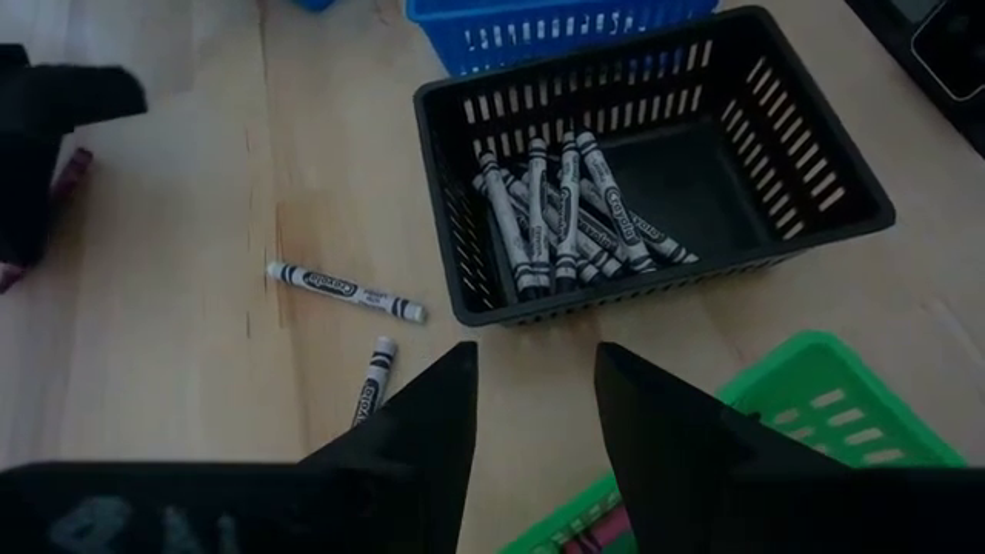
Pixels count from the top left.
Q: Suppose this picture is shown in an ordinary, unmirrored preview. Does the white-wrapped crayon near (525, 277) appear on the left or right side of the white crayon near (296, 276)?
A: right
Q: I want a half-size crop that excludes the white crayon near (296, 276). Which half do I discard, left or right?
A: left
